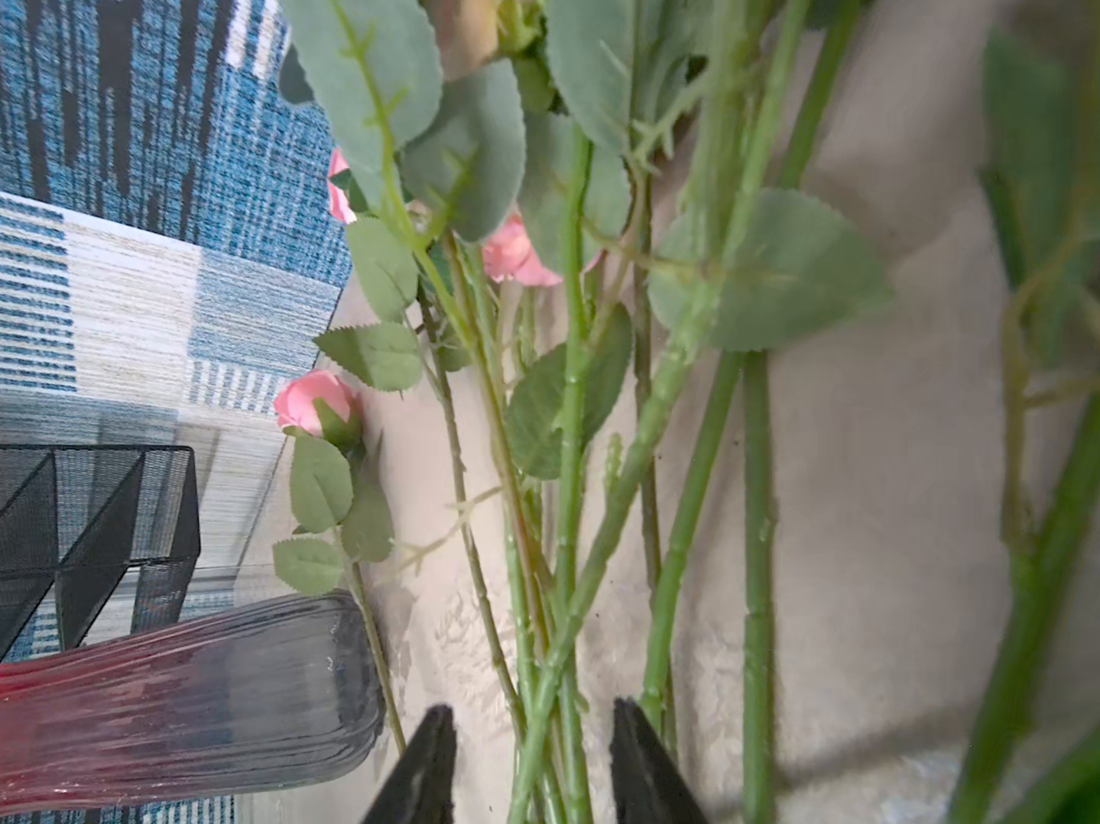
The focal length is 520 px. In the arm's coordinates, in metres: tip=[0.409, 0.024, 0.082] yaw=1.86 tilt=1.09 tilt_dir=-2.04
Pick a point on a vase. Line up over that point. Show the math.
Vase: at (232, 702)
Where the gripper would land: (731, 683)
Gap right in the image: about -0.231 m
Gap up in the image: about -0.039 m
Image right, in the arm's axes = (cos(yaw), sin(yaw)) = (cos(1.86), sin(1.86)) = (-0.285, 0.958)
Image up, in the arm's axes = (-sin(yaw), cos(yaw)) = (-0.958, -0.285)
Move = gap right * image right + gap up * image up = -0.231 * (-0.285, 0.958) + (-0.039) * (-0.958, -0.285) = (0.103, -0.210) m
New position = tip + move = (0.409, 0.024) + (0.103, -0.210) = (0.512, -0.186) m
Distance to move = sqrt(0.103^2 + (-0.210)^2) = 0.234 m
Lined up before moving (within 0.02 m)? 0.234 >= 0.02, so no
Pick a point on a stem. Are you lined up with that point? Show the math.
Stem: at (1043, 569)
Where the gripper would land: (731, 683)
Gap right in the image: about 0.063 m
Gap up in the image: about 0.028 m
Image right, in the arm's axes = (cos(yaw), sin(yaw)) = (cos(1.86), sin(1.86)) = (-0.285, 0.958)
Image up, in the arm's axes = (-sin(yaw), cos(yaw)) = (-0.958, -0.285)
Move = gap right * image right + gap up * image up = 0.063 * (-0.285, 0.958) + 0.028 * (-0.958, -0.285) = (-0.045, 0.052) m
New position = tip + move = (0.409, 0.024) + (-0.045, 0.052) = (0.364, 0.076) m
Distance to move = sqrt((-0.045)^2 + 0.052^2) = 0.069 m
Lined up (within 0.02 m)? 0.069 >= 0.02, so no
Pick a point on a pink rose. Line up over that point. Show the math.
Pink rose: at (513, 263)
Where the gripper would land: (731, 683)
Gap right in the image: about -0.046 m
Gap up in the image: about 0.118 m
Image right, in the arm's axes = (cos(yaw), sin(yaw)) = (cos(1.86), sin(1.86)) = (-0.285, 0.958)
Image up, in the arm's axes = (-sin(yaw), cos(yaw)) = (-0.958, -0.285)
Move = gap right * image right + gap up * image up = -0.046 * (-0.285, 0.958) + 0.118 * (-0.958, -0.285) = (-0.100, -0.078) m
New position = tip + move = (0.409, 0.024) + (-0.100, -0.078) = (0.309, -0.054) m
Distance to move = sqrt((-0.100)^2 + (-0.078)^2) = 0.127 m
Lined up before moving (within 0.02 m)? 0.127 >= 0.02, so no
